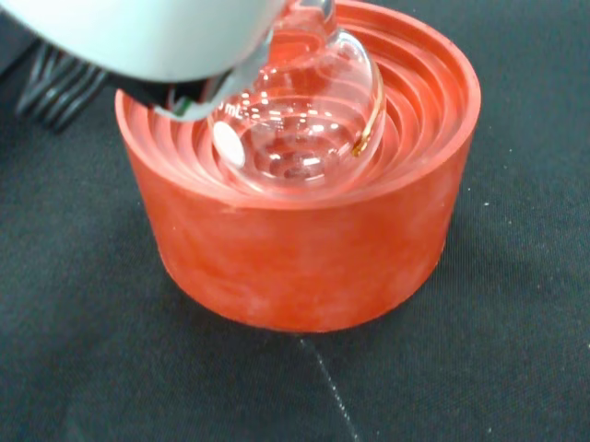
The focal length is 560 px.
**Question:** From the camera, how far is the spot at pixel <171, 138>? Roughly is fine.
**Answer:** 15 centimeters

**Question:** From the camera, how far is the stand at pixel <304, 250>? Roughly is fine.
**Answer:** 13 centimeters

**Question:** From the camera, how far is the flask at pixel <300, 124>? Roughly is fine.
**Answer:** 14 centimeters

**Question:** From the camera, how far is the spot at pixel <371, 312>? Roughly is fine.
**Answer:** 15 centimeters

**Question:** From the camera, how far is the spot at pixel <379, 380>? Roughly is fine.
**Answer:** 14 centimeters

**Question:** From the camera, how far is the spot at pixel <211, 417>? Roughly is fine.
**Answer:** 14 centimeters

